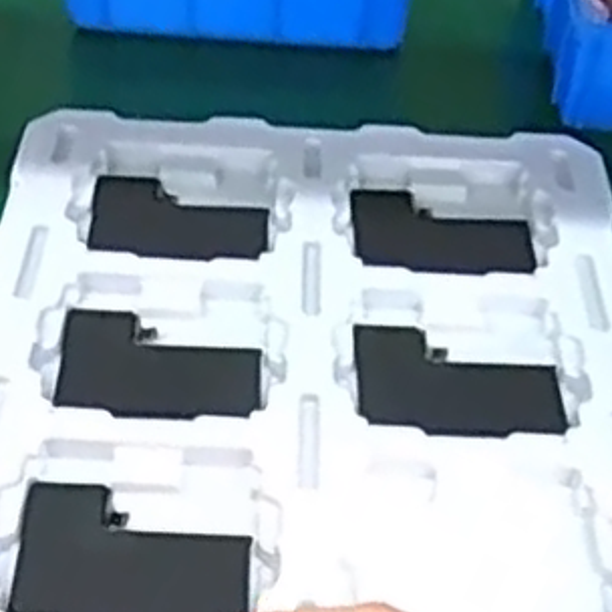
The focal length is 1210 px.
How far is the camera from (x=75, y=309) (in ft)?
1.613

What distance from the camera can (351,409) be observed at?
458mm

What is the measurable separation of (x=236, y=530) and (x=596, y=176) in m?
0.262

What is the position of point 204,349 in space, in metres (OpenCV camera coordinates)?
(-0.041, 0.017, 0.485)

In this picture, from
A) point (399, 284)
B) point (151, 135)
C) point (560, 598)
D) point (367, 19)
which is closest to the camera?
point (560, 598)

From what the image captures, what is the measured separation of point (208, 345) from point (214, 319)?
14 millimetres

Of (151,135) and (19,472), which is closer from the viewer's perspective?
(19,472)

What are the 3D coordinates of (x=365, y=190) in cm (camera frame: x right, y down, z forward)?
(2.7, -5.3, 56.2)

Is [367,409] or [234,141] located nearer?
[367,409]

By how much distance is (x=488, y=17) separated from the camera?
0.766 meters

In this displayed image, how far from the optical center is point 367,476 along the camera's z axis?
1.435 ft

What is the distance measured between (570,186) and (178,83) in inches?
9.46

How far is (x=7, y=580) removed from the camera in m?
0.397

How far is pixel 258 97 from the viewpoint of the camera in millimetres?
698

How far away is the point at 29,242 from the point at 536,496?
236 millimetres

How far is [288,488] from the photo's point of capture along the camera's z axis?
0.429 meters

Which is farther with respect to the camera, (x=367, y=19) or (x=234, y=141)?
(x=367, y=19)

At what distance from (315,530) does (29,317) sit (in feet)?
0.489

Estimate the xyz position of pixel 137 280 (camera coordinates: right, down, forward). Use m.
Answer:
(-0.071, -0.011, 0.505)

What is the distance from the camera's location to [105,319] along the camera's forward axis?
490 millimetres

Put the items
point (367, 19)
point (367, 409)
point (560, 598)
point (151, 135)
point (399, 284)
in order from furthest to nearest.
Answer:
point (367, 19) > point (151, 135) > point (399, 284) > point (367, 409) > point (560, 598)

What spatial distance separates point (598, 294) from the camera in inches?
19.91

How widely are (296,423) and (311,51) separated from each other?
294 millimetres
